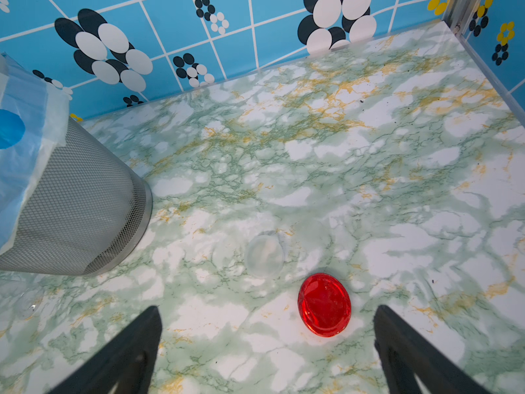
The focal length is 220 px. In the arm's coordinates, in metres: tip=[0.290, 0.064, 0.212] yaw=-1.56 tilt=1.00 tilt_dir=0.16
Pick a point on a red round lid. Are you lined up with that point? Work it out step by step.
Red round lid: pixel (324, 304)
Where the gripper would land if it went straight down: (300, 325)
Offset right in the picture ~ 0.031 m
Offset up in the picture ~ 0.021 m
Picture right, in the arm's axes = (cos(yaw), sin(yaw)) = (cos(-1.56), sin(-1.56)) = (0.011, -1.000)
Picture up, in the arm's axes = (-sin(yaw), cos(yaw)) = (1.000, 0.011)
Move = offset right * picture right + offset up * picture up = 0.031 * (0.011, -1.000) + 0.021 * (1.000, 0.011) = (0.021, -0.031) m
New position = tip + move = (0.290, 0.064) + (0.021, -0.031) = (0.311, 0.033) m
Length of the move = sqrt(0.021**2 + (-0.031)**2) = 0.037 m
Lined up (within 0.02 m)? 0.037 >= 0.02, so no
